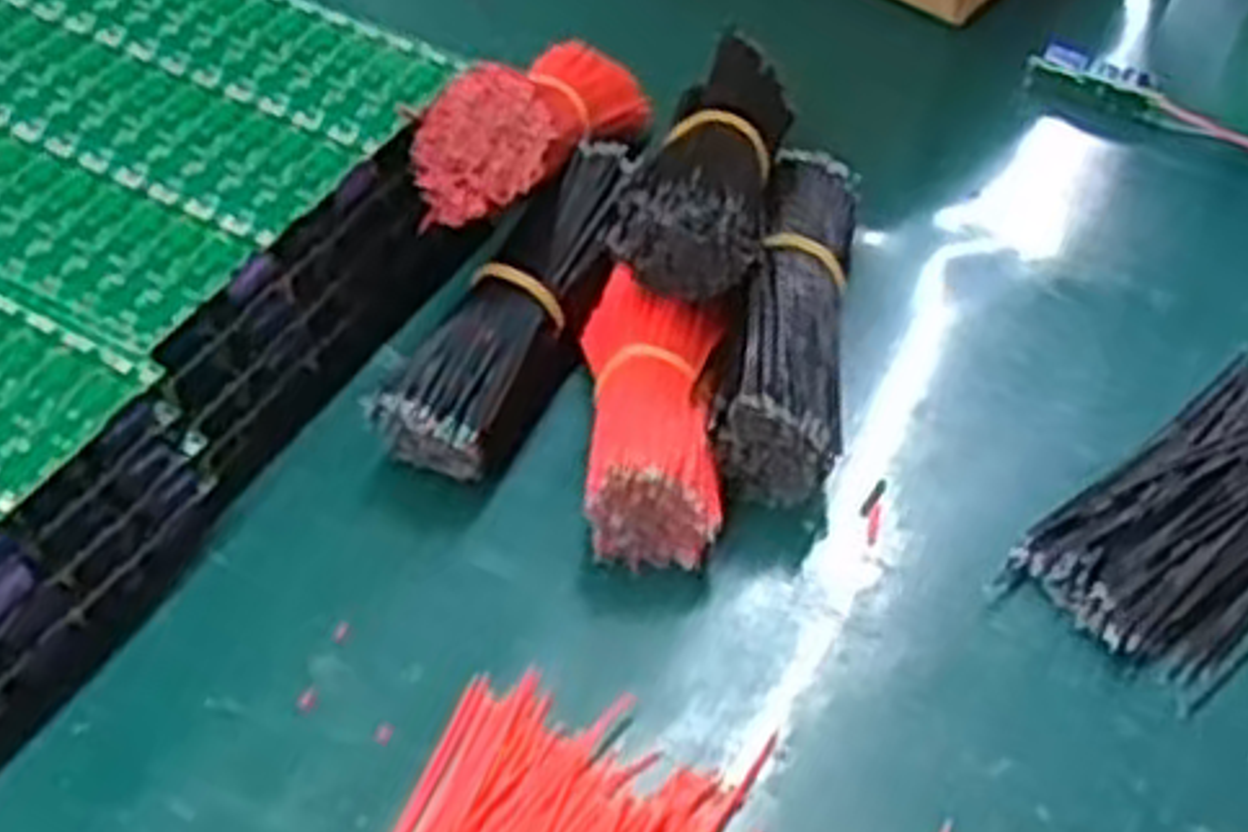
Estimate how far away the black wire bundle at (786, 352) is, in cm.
42.4
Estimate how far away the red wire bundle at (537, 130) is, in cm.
44.1
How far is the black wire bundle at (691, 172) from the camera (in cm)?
42.4
